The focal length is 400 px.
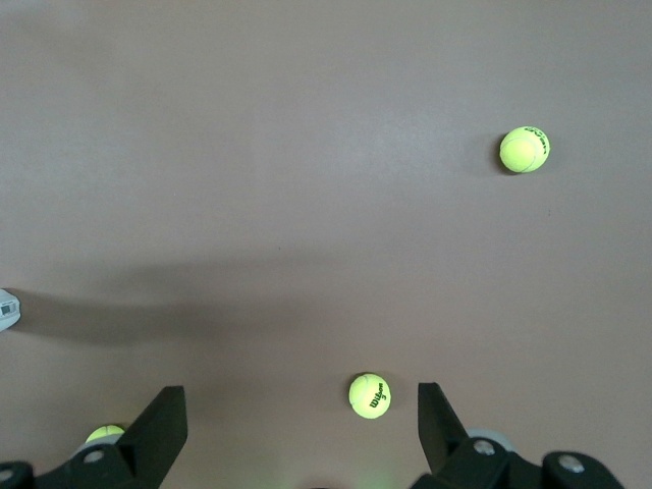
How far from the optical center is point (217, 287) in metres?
0.663

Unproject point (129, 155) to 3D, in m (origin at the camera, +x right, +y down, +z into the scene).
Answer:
(-0.322, -0.147, 0.635)

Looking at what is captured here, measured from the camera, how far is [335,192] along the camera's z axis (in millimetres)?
635

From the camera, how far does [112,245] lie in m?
0.658

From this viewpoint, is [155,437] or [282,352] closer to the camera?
[155,437]

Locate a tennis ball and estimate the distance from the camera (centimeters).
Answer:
(370,394), 62.3 centimeters

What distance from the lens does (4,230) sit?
658 millimetres

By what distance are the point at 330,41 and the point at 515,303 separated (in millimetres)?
515

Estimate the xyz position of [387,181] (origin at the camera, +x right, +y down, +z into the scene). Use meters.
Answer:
(0.095, -0.103, 0.630)

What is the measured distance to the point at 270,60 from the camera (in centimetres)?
60.9

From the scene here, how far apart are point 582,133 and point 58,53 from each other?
832 millimetres

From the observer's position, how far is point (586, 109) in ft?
1.985

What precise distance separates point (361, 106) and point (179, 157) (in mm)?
301

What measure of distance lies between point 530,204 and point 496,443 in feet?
1.986

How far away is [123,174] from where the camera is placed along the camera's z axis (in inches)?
25.20

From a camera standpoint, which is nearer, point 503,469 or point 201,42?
point 503,469

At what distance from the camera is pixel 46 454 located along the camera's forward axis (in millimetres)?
716
